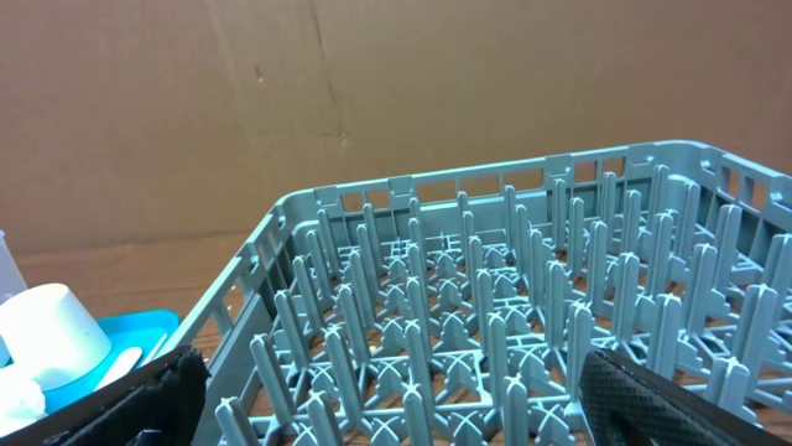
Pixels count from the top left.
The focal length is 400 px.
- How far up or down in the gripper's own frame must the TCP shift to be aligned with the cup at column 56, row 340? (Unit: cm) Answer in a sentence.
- For the arm to point straight at the cup at column 56, row 340, its up/down shift in the end effector's frame is 19.4 centimetres down.
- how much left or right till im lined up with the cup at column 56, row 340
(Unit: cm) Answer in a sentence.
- Centering the tool tip on the cup at column 56, row 340 calls for a sideways translation of 32.8 centimetres to the left.
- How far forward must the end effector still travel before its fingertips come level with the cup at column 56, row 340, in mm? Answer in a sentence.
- Counting only the direction the gripper points, the cup at column 56, row 340 is ahead of the jaw tips by 229 millimetres.
